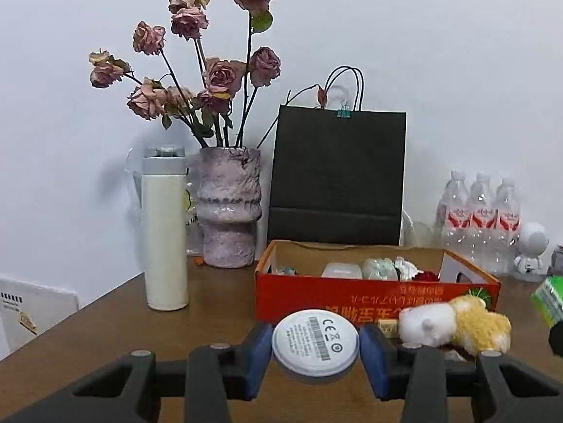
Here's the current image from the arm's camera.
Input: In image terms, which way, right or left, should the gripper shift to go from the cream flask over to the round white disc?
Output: right
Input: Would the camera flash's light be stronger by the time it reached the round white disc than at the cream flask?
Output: yes
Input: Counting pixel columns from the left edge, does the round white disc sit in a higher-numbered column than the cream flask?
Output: yes
